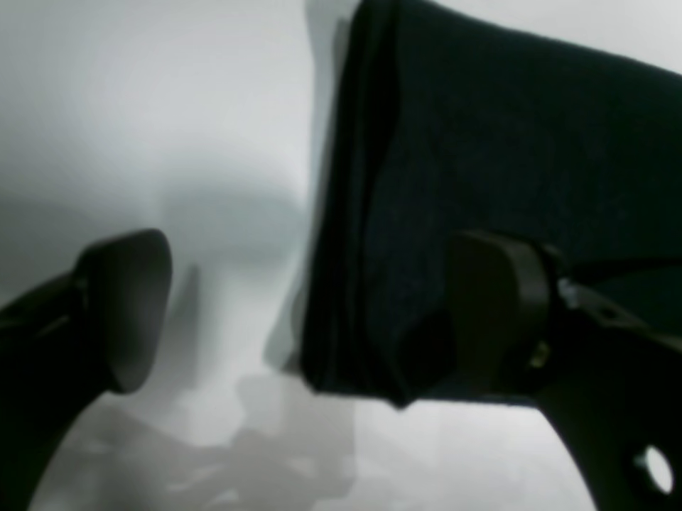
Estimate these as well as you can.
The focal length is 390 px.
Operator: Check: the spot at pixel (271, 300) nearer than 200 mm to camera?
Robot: yes
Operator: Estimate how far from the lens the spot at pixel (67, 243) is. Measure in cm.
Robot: 12.9
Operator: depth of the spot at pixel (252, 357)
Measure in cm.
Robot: 14.6
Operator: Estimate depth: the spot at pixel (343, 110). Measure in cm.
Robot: 15.0
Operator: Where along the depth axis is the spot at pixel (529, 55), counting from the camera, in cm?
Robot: 17.0
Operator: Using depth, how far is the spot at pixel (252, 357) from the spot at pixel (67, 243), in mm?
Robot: 78
